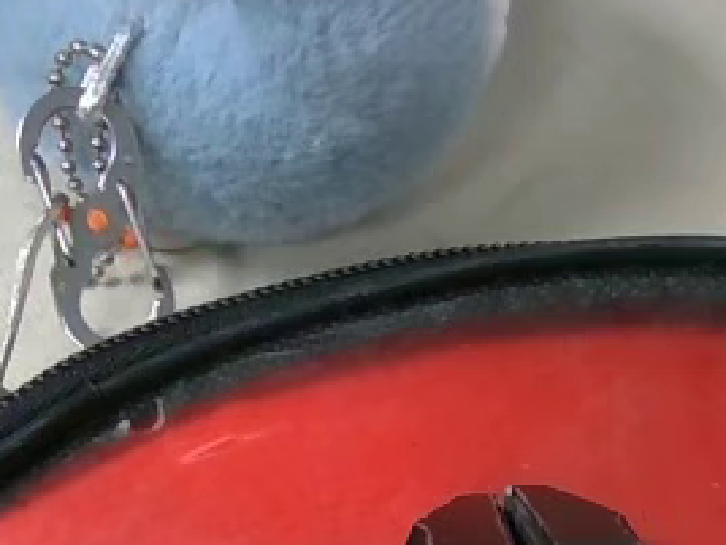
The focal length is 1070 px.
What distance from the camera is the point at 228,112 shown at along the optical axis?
13.1cm

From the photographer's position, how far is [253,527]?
10.7cm

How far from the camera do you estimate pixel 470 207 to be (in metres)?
0.155

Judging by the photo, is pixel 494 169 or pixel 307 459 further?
pixel 494 169

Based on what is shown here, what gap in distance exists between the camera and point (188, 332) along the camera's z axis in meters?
0.120

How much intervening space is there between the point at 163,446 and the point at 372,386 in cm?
2.3

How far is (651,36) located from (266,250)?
0.075 m

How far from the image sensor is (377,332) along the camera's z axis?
121 mm

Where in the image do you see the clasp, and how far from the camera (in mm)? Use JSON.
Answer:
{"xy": [79, 220], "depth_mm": 138}

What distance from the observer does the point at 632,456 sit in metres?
0.110

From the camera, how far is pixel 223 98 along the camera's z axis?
0.426 ft

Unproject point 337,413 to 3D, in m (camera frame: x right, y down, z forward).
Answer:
(-0.003, 0.015, 0.115)

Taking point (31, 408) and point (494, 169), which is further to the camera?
point (494, 169)

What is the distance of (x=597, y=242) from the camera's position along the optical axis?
0.126 meters

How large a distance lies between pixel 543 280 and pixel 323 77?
0.034 meters

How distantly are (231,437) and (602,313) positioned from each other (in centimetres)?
4.4

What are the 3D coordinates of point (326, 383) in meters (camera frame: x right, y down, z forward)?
(-0.004, 0.012, 0.117)
